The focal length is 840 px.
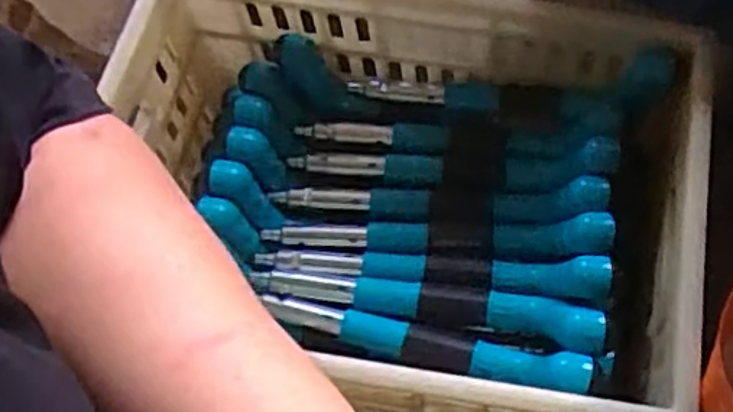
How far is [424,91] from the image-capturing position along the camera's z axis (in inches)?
33.21

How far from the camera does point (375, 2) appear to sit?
768 millimetres

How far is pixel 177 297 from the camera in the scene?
290 mm

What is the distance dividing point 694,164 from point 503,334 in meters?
0.222

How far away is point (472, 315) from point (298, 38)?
0.328m

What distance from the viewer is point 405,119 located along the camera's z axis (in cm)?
85.0

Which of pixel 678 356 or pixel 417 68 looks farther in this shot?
pixel 417 68

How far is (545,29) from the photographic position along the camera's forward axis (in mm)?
746

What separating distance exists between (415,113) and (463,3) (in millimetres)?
144

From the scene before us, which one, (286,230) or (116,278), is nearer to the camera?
(116,278)

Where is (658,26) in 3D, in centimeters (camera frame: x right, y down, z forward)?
(25.2, -15.5, 69.2)

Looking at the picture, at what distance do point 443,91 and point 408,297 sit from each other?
0.709 feet

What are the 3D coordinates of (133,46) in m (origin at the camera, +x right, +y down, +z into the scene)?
(-0.200, -0.139, 0.763)

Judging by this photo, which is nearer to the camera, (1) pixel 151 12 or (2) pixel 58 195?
(2) pixel 58 195

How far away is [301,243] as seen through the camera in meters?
0.810

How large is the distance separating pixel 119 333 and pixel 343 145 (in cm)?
58.6

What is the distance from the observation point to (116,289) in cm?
28.9

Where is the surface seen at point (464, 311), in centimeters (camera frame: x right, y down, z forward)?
(8.8, 9.4, 74.5)

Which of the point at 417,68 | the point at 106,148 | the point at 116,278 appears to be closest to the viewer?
the point at 116,278

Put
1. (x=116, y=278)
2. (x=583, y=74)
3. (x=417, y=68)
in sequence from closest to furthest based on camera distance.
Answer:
(x=116, y=278) → (x=583, y=74) → (x=417, y=68)

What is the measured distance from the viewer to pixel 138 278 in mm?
292

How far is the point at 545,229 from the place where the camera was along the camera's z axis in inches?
30.13

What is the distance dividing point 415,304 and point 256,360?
0.493m
